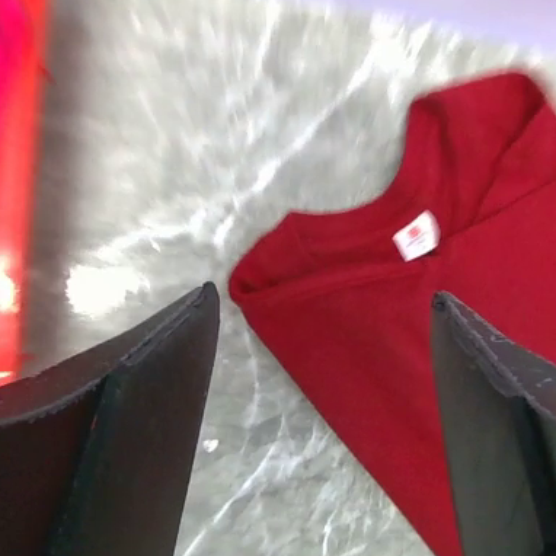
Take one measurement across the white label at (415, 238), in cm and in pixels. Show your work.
Actual size ≈ 3.0 cm
Endpoints: (399, 250), (437, 225)
Size in pixels = √((437 - 399)² + (250 - 225)²) = 45 px
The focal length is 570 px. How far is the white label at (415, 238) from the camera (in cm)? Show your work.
Depth = focal length × actual size / size in pixels = 570 × 3.0 / 45 = 38.0 cm
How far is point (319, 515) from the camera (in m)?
0.331
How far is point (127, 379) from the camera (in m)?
0.089
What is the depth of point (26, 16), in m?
0.230
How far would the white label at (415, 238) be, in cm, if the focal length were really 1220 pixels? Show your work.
Depth = focal length × actual size / size in pixels = 1220 × 3.0 / 45 = 81.3 cm
